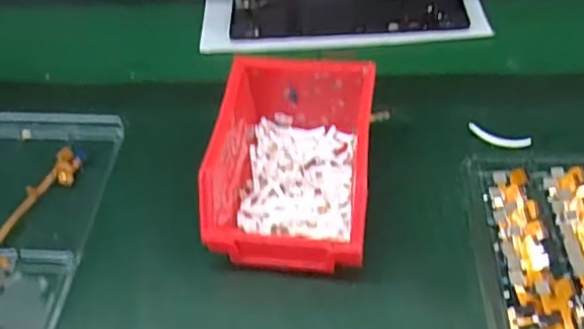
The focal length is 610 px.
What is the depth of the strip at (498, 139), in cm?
48.6
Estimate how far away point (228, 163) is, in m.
0.400
